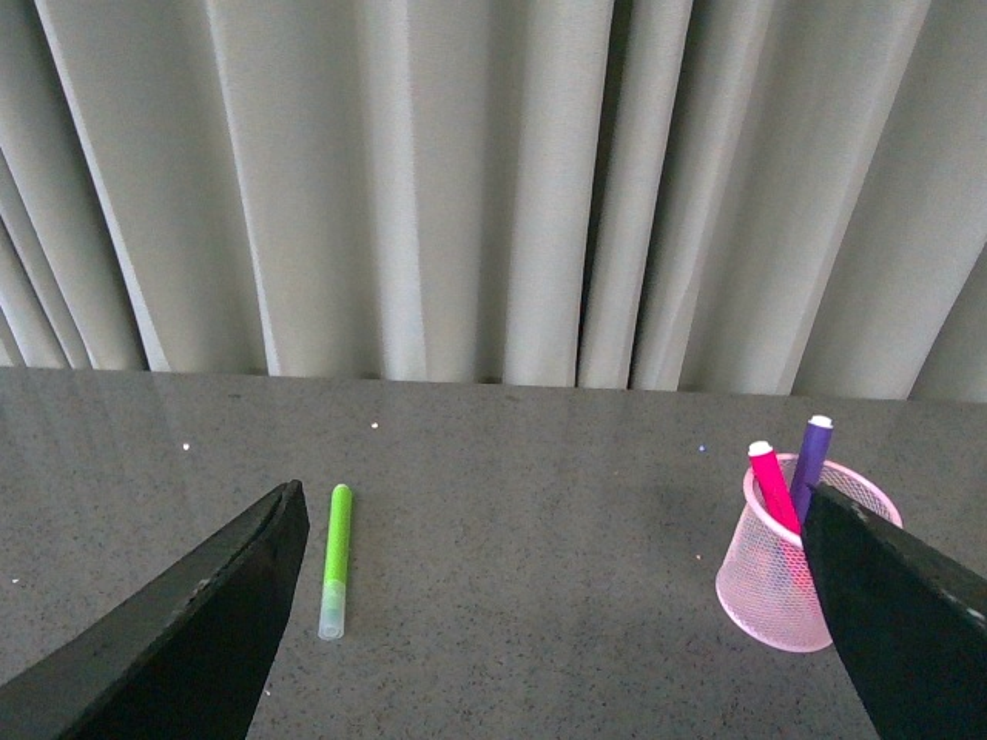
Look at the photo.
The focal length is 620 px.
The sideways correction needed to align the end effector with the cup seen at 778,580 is 16.6 centimetres to the right.
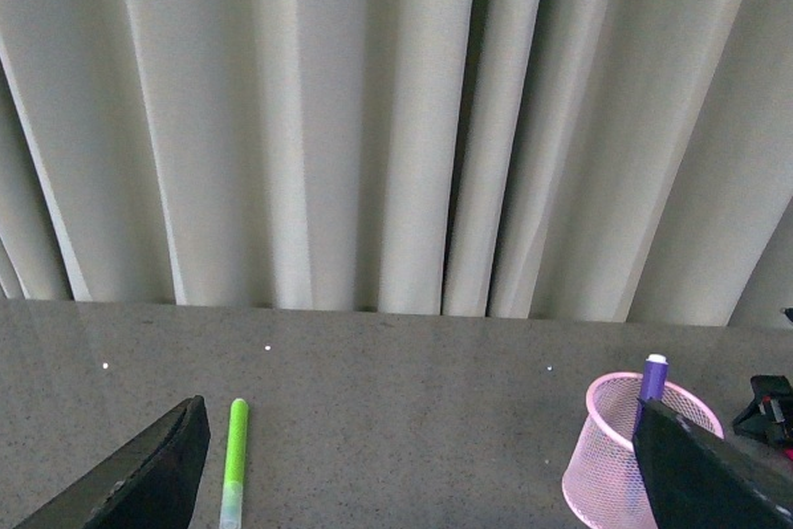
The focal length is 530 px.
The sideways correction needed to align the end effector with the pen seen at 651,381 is 20.4 centimetres to the right.
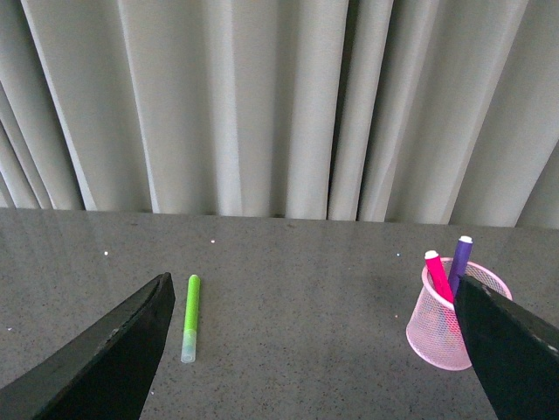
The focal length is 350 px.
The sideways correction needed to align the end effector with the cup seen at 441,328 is 16.6 centimetres to the right.
